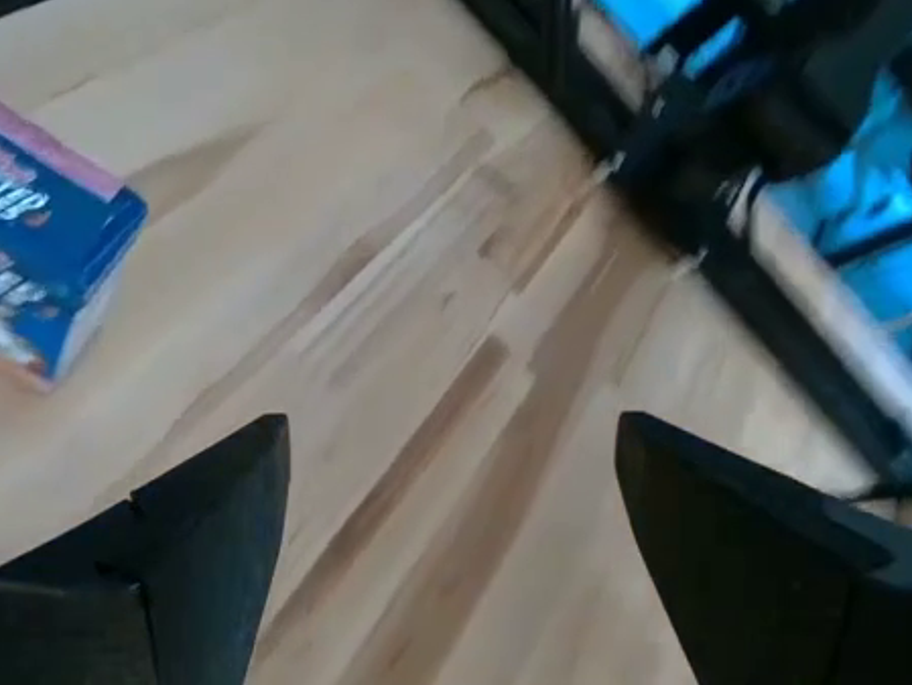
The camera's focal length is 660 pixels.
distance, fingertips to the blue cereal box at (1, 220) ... 0.159 m
